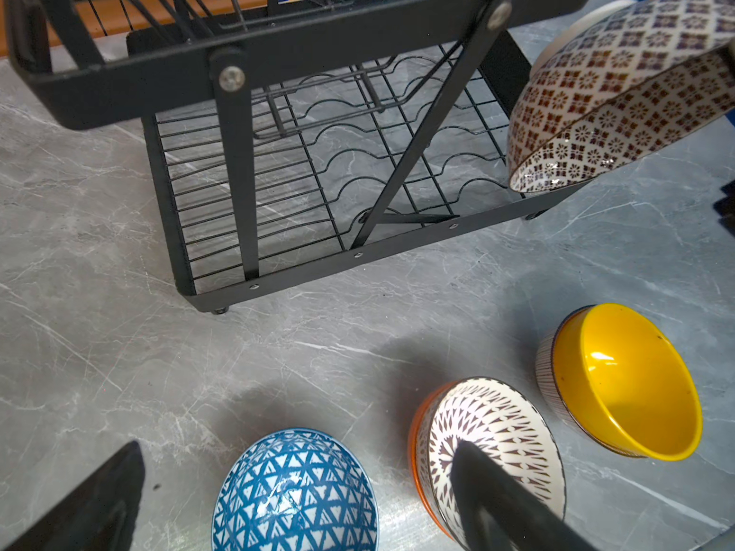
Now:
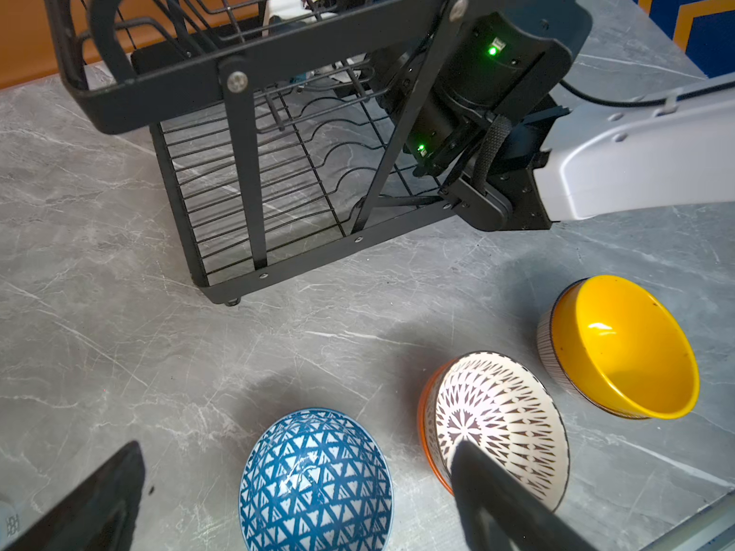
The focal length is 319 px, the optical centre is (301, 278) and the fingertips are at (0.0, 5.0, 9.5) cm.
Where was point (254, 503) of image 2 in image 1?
[229, 527]
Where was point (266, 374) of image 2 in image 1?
[251, 384]
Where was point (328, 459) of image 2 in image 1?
[311, 481]
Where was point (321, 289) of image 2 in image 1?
[313, 297]
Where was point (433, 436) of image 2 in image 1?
[424, 464]
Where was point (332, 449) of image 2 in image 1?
[316, 471]
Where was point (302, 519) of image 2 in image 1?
[280, 545]
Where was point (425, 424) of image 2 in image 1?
[416, 449]
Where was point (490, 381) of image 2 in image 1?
[485, 408]
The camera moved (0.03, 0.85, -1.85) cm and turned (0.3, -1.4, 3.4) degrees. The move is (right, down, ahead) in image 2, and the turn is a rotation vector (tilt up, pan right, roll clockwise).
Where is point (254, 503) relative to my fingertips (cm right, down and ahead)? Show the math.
Match in image 1: (229, 527)
Lens distortion: small
Without the rotation = (229, 527) rotated by (-0.3, 1.4, -3.4) degrees = (252, 532)
Shift in y = 532 - 503 = 29 px
Pixels from centre = 532 - 278 = 254 px
Depth = (focal length · move down - pixels from centre · move ahead) / shift = (319 · 0.85 - 254 · (-1.85)) / 29 = (271.15 - (-469.9)) / 29 = 741.05 / 29 = 25.6 cm
Right of the camera ≈ -3.8 cm
Down from the camera ≈ 17.0 cm
From the fingertips = (right, down, depth) - fingertips = (-3.8, 17.0, 25.6) - (0.0, 5.0, 9.5) = (-3.8, 12.0, 16.1) cm
Would closing now pinch that exact spot? no
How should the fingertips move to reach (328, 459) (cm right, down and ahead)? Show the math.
Match in image 1: (311, 481)
Lens distortion: small
Without the rotation = (311, 481) rotated by (-0.3, 1.4, -3.4) degrees = (331, 482)
Shift in y = 482 - 459 = 23 px
Pixels from centre = 482 - 278 = 204 px
Depth = (focal length · move down - pixels from centre · move ahead) / shift = (319 · 0.85 - 204 · (-1.85)) / 23 = (271.15 - (-377.4)) / 23 = 648.55 / 23 = 28.2 cm
Right of the camera ≈ 2.3 cm
Down from the camera ≈ 15.0 cm
From the fingertips = (right, down, depth) - fingertips = (2.3, 15.0, 28.2) - (0.0, 5.0, 9.5) = (2.3, 10.0, 18.7) cm
Would closing now pinch that exact spot? no
